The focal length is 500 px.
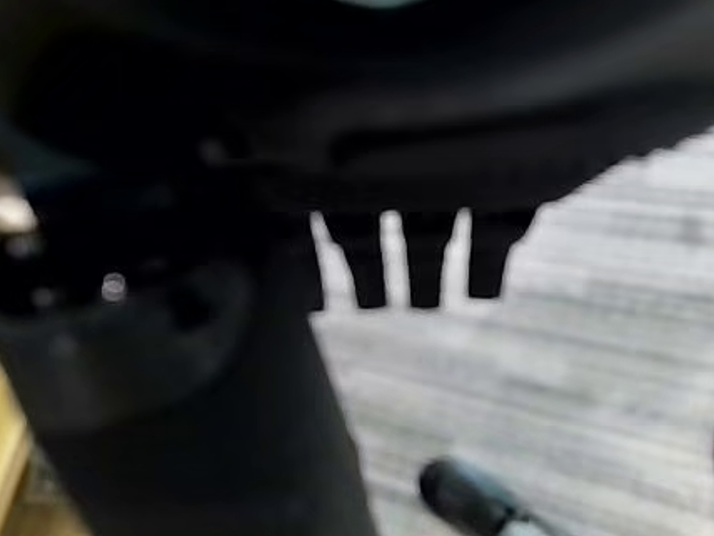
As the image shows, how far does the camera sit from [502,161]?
2.39 inches

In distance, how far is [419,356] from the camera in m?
0.550

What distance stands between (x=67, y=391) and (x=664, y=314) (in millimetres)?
520

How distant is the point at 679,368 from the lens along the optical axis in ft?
1.438

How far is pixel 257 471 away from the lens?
2.91 inches

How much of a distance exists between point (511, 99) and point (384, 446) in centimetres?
52.8

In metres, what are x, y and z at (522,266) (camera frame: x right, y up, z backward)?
(0.182, 0.002, -0.533)

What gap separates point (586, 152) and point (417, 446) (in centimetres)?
50.6

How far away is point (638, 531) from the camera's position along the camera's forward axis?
41.0cm

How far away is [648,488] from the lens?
1.371 feet

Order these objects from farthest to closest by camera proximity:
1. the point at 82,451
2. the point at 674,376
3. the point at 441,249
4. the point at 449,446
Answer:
the point at 449,446 > the point at 674,376 > the point at 441,249 > the point at 82,451

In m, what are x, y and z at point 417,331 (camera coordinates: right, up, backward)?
(0.069, -0.073, -0.560)

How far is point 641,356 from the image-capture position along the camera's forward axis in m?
0.455

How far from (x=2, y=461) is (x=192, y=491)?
443 millimetres

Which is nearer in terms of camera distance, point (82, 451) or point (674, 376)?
point (82, 451)

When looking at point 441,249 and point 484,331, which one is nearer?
point 441,249

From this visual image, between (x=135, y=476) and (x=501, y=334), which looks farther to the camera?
(x=501, y=334)

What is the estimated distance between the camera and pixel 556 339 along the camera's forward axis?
494 millimetres

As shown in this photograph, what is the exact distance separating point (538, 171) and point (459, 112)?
0.051 ft

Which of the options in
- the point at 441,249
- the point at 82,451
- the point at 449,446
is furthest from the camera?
the point at 449,446

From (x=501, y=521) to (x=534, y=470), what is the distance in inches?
2.50

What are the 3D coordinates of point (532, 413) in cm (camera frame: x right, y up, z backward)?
(17.8, -14.8, -48.0)

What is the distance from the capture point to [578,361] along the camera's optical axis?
1.567 feet
